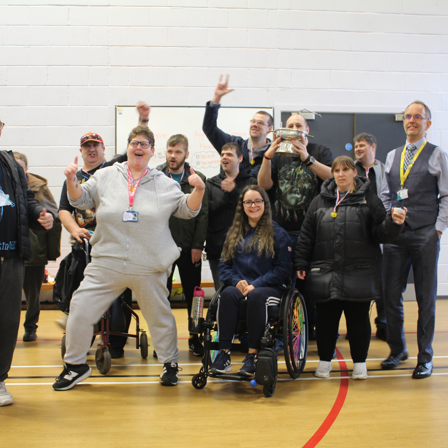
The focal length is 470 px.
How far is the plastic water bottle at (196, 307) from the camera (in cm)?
259.0
